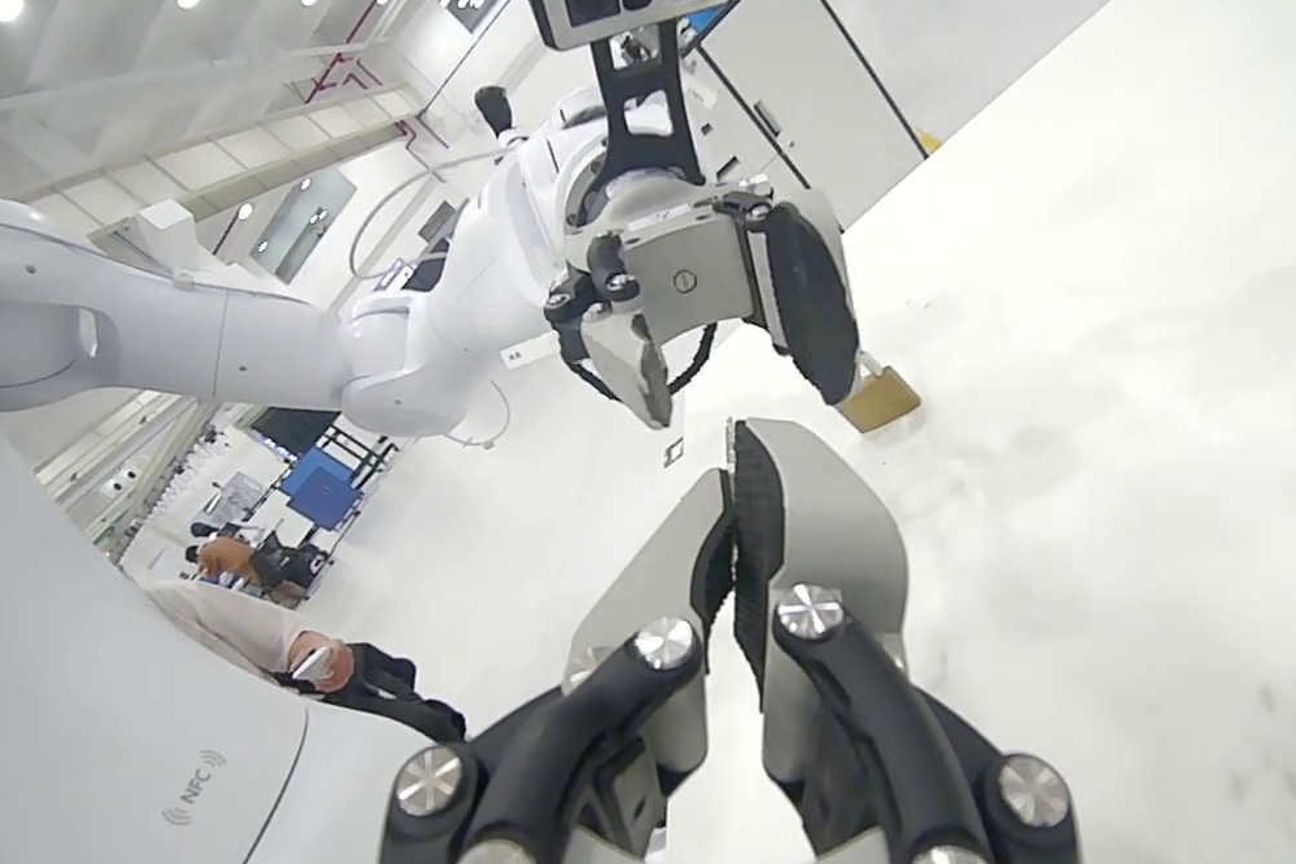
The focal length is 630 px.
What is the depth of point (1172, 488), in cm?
23.5
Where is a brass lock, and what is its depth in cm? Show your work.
Position in the image: (882, 394)
Endpoints: (849, 421), (897, 373)
Size in pixels = sqrt((897 - 849)^2 + (421 - 373)^2) = 68 px
Actual size ≈ 4.1 cm
Depth = focal length * actual size / size in pixels = 630 * 4.1 / 68 = 38.0 cm
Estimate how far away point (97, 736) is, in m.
0.276
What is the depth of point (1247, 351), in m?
0.247
